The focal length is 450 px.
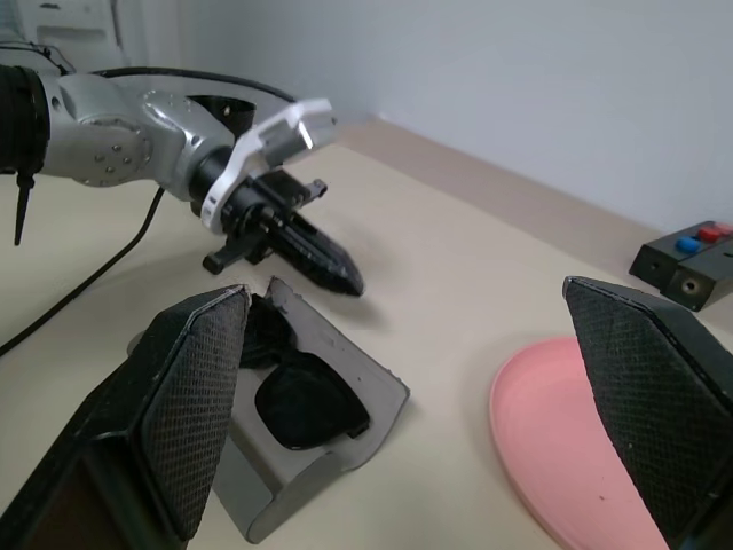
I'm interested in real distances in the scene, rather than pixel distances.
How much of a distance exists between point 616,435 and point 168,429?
0.245ft

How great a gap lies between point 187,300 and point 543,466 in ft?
0.86

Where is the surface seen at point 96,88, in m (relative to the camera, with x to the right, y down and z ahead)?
(-0.171, -0.120, 0.290)

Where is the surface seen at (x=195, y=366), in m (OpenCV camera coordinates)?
(-0.026, 0.015, 0.072)

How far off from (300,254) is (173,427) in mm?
265

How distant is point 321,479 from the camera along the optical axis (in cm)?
24.8

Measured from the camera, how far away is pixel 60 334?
0.33 meters

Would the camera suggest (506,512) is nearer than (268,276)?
Yes

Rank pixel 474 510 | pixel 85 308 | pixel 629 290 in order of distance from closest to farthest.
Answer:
pixel 629 290
pixel 474 510
pixel 85 308

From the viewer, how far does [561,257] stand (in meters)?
0.53

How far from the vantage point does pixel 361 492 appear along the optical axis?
255mm

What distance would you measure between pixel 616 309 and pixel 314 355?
248 millimetres

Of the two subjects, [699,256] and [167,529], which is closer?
[167,529]

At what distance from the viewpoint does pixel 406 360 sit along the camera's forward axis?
1.131ft

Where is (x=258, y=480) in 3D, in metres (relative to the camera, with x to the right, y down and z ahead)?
(-0.050, 0.102, 0.221)

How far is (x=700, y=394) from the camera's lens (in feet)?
0.20

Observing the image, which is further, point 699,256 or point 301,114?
point 699,256

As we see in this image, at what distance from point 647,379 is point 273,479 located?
200mm

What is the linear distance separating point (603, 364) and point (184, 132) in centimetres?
31.9

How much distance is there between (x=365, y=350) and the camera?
0.35 meters

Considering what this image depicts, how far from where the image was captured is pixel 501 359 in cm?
35.6

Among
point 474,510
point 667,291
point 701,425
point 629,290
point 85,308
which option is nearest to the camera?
point 701,425

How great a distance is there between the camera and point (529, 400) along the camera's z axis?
31.8 cm
